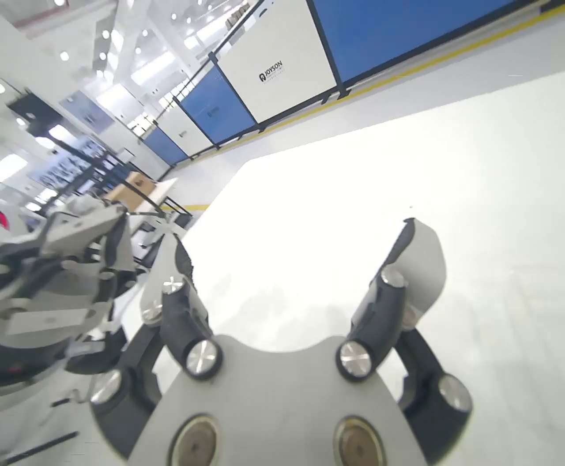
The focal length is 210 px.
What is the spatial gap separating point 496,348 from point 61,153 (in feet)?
18.54

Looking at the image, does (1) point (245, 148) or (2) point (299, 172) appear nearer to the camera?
(2) point (299, 172)

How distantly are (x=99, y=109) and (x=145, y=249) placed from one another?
3779 mm

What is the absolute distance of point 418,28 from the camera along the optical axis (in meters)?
1.60

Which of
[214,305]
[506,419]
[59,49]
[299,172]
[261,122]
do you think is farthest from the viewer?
[59,49]

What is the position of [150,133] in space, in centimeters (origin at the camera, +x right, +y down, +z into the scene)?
(-303.6, -196.9, 434.0)

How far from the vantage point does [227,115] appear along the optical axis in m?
3.15

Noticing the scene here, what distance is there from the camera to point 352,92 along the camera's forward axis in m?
2.08

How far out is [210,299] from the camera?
0.35m

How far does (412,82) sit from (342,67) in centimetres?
75.8

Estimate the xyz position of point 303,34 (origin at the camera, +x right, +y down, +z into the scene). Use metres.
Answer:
(0.156, -1.821, 1.918)

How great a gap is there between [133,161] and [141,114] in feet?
3.73

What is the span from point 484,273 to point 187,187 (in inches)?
147.57

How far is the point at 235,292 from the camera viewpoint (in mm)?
325

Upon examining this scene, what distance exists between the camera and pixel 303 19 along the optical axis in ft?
6.00

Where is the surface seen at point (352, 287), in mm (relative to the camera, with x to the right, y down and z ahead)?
(75, 76, 229)

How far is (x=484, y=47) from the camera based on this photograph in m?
1.37

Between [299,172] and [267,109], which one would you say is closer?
[299,172]

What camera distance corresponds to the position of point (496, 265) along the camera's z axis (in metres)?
0.17

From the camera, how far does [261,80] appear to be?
97.50 inches

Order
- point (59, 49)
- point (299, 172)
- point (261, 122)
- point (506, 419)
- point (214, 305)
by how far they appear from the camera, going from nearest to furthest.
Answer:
point (506, 419), point (214, 305), point (299, 172), point (261, 122), point (59, 49)

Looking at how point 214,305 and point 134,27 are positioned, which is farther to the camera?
point 134,27

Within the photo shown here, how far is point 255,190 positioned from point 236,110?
119.69 inches
